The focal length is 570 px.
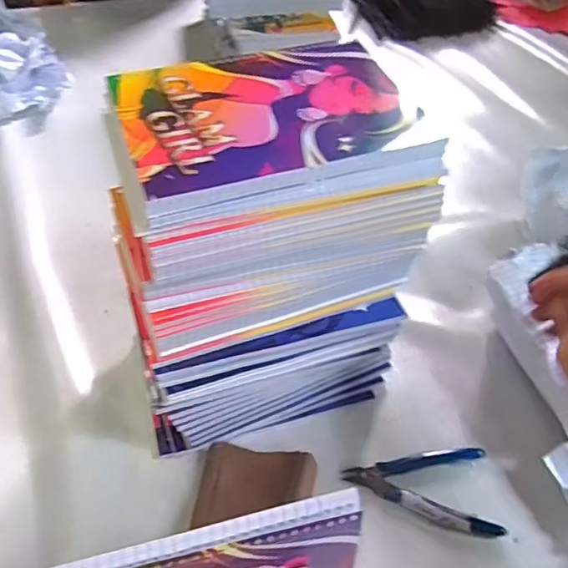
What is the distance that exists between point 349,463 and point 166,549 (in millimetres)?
227

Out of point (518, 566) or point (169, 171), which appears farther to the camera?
point (518, 566)

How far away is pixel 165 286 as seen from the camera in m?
0.36

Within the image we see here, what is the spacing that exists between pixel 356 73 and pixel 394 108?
0.06 metres

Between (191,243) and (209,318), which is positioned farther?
(209,318)

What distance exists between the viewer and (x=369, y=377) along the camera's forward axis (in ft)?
1.74

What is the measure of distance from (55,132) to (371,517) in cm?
67.5

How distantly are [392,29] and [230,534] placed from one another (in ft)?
3.34

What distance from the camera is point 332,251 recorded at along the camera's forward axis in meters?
0.39

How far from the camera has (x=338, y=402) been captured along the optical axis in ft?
1.70

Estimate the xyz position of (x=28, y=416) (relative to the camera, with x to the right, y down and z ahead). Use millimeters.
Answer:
(-224, 116, 503)

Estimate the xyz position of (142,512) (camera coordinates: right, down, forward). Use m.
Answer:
(-0.111, 0.179, 0.450)

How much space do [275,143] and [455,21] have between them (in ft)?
2.74

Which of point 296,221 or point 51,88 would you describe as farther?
point 51,88

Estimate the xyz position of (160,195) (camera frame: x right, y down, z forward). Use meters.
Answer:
(-0.069, -0.050, 0.324)

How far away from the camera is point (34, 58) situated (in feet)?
2.83

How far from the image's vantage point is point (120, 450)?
48.4 cm

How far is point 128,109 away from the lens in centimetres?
38.5

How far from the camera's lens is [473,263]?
2.102 feet

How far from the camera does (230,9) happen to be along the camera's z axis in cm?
81.3

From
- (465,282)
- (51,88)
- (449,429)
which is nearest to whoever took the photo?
(449,429)

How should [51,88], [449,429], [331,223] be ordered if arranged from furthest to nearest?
[51,88] > [449,429] > [331,223]

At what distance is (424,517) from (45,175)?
60.6cm
